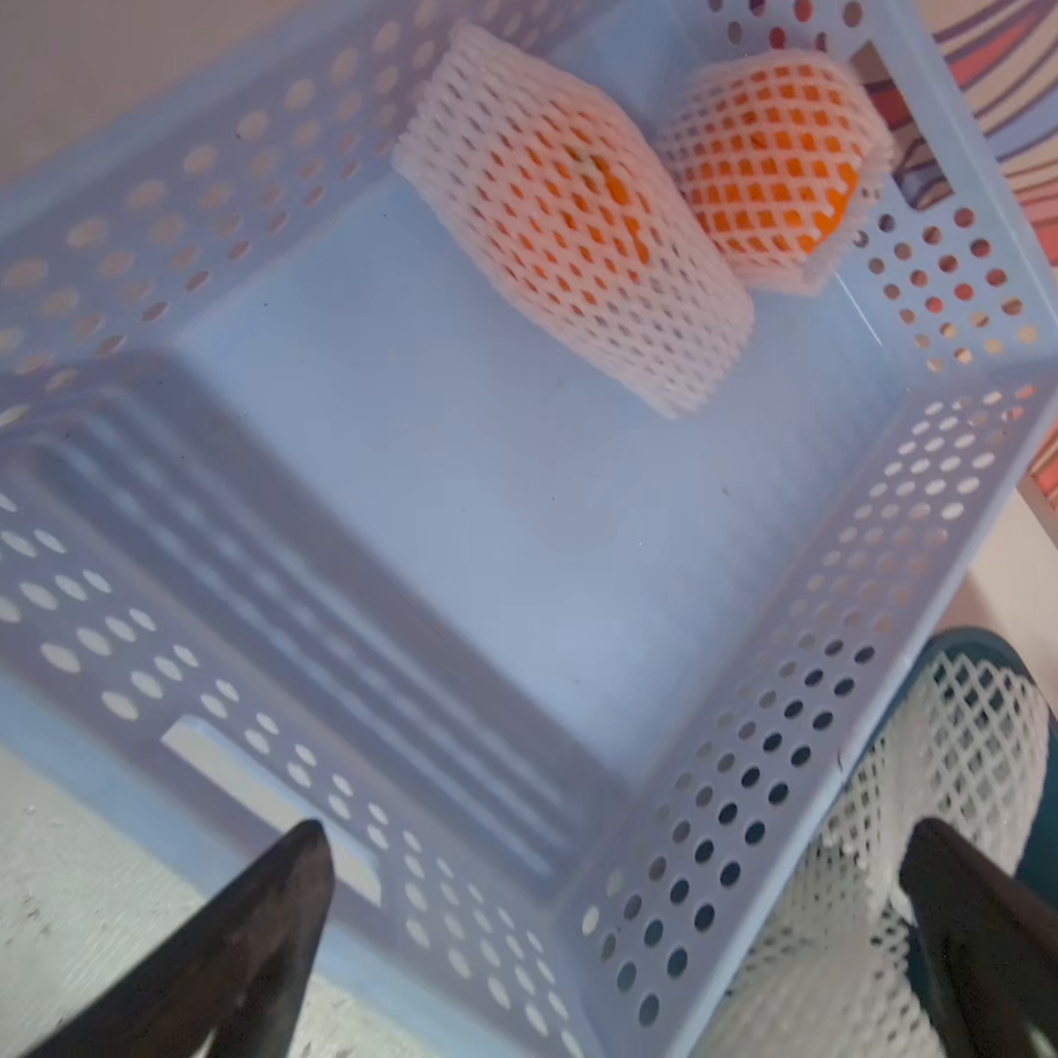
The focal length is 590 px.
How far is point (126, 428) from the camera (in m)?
0.185
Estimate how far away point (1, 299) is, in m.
0.126
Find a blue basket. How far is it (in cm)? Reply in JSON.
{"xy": [500, 505], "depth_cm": 23.4}
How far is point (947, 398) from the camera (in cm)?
29.9
